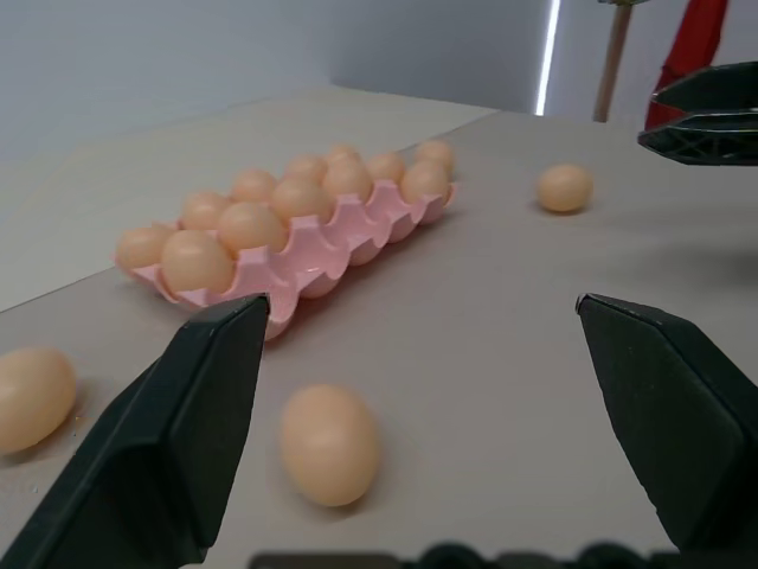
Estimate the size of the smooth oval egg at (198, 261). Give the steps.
Physical size: about 3.9 cm
Opposite edges: (161, 260), (233, 262)
Size in the image = sqrt((233 - 161)^2 + (262 - 260)^2) = 72 px
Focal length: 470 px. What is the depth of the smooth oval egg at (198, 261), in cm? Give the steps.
Distance from the camera = focal length * physical size / size in the image = 470 * 3.9 / 72 = 25.5 cm
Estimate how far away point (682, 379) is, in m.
0.069
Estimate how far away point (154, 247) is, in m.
0.279
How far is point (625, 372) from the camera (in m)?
0.085
